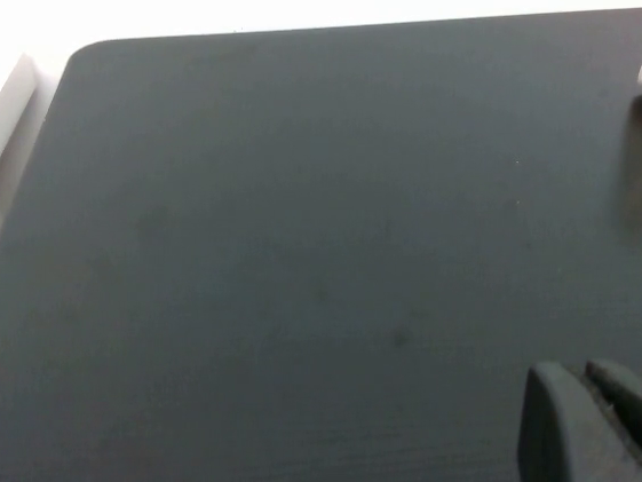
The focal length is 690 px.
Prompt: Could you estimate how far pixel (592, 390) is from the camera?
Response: It's roughly 99 mm from the lens.

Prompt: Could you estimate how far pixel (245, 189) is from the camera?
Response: It's roughly 385 mm from the lens.

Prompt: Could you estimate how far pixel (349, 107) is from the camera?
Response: It's roughly 451 mm from the lens.

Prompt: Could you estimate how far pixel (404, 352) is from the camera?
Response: It's roughly 298 mm from the lens.

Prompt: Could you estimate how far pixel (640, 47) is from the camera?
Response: It's roughly 524 mm from the lens.

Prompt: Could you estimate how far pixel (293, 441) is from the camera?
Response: It's roughly 265 mm from the lens.

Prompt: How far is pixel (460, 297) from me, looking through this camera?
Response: Depth: 323 mm.

